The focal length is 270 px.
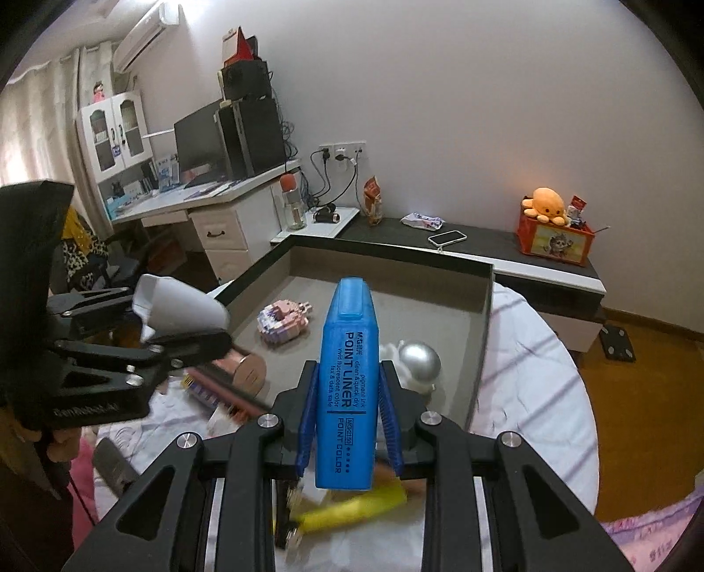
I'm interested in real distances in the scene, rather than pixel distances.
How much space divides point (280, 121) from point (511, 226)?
126.8 centimetres

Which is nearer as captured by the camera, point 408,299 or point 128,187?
point 408,299

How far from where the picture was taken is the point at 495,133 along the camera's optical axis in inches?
33.60

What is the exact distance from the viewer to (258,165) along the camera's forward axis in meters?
1.07

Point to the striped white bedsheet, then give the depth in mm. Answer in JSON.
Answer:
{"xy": [527, 373], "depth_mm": 218}

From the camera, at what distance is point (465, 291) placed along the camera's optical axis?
11.75 inches

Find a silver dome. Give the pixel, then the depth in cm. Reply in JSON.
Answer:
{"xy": [418, 360], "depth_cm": 20.2}

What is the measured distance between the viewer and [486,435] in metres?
0.18

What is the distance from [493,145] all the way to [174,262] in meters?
2.52

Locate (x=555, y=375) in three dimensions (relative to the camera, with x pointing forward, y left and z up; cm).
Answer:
(20.6, -21.1, -7.5)

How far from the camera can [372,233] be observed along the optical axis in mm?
1187

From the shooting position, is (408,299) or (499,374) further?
(408,299)

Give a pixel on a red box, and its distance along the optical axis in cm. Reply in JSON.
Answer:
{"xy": [554, 242], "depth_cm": 84.1}

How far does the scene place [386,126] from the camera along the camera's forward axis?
1.03 meters

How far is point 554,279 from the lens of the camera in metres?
0.79

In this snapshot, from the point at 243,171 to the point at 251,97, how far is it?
37.1 centimetres

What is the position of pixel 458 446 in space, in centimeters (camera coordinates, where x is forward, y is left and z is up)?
(6.2, -3.0, -3.9)

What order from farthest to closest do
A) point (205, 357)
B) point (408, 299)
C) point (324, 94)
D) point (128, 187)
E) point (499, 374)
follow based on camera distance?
point (128, 187)
point (324, 94)
point (408, 299)
point (499, 374)
point (205, 357)

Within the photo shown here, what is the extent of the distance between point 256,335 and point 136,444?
0.20 meters

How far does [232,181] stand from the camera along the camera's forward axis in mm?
1075
